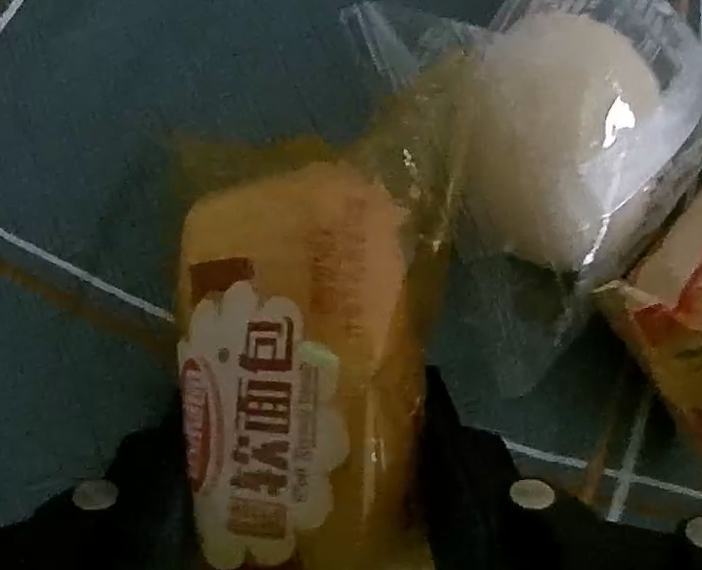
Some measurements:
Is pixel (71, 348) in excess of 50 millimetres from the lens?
Yes
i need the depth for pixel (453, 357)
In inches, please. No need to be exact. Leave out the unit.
5
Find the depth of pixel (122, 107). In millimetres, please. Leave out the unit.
134
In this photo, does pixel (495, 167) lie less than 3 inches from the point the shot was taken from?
No
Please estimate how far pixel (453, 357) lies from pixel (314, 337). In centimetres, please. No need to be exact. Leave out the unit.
6
